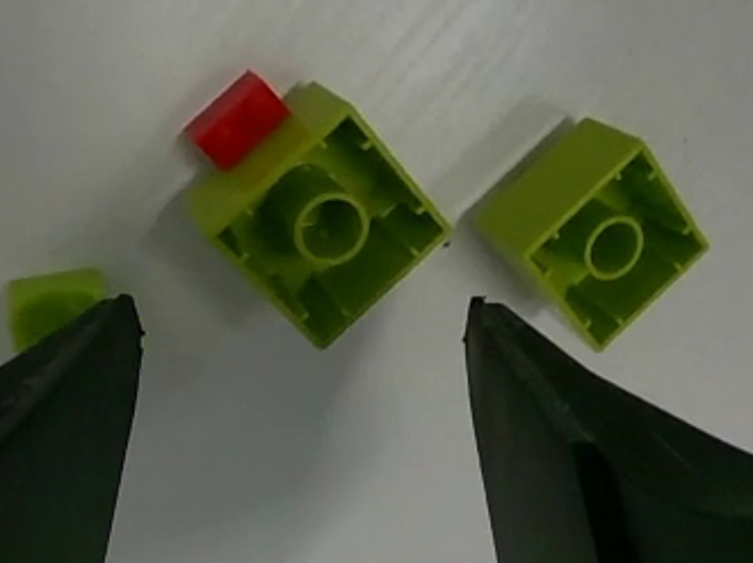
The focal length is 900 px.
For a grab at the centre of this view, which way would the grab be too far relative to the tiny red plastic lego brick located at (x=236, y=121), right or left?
right
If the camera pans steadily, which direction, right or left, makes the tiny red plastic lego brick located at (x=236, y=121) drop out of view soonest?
right
